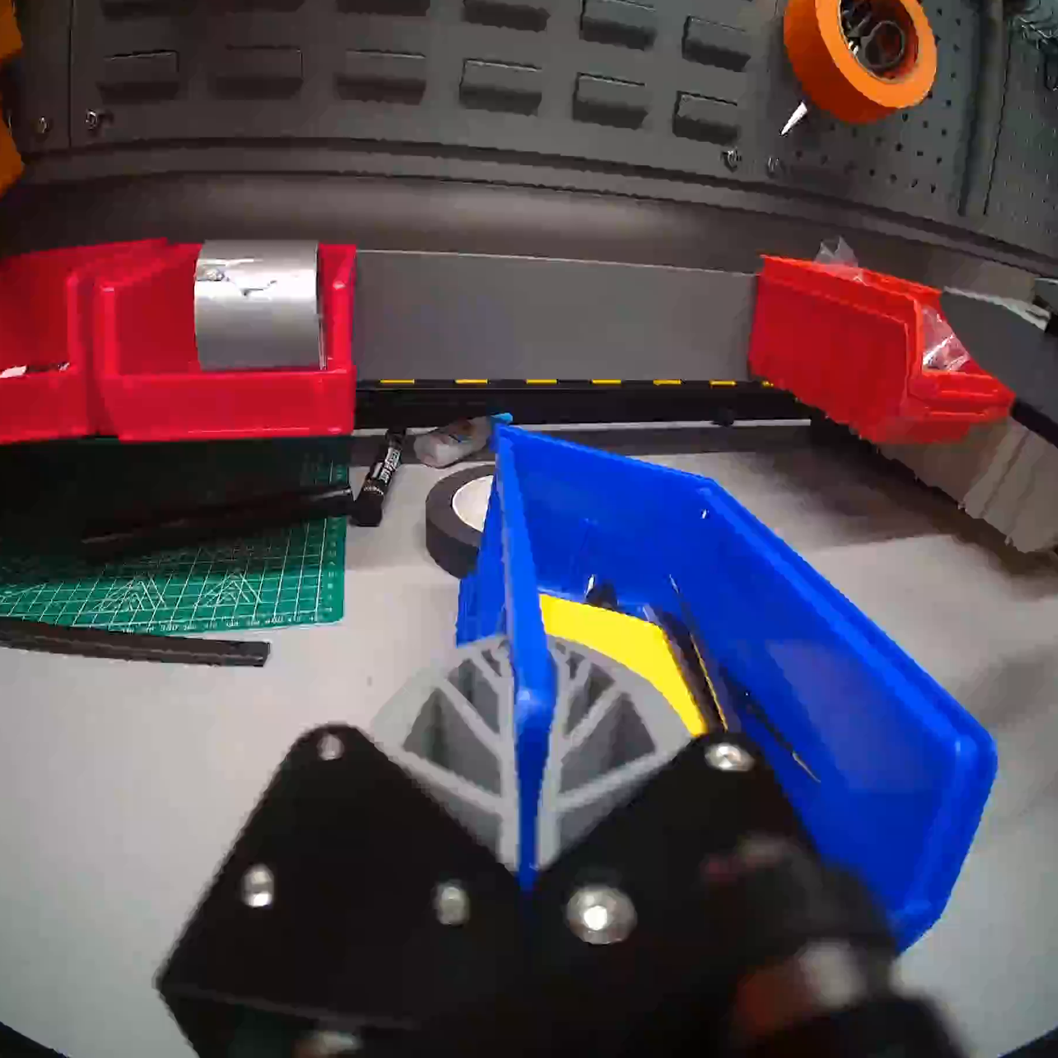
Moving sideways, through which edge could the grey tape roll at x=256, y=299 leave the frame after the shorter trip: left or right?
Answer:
Left
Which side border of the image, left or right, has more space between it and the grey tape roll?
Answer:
Right
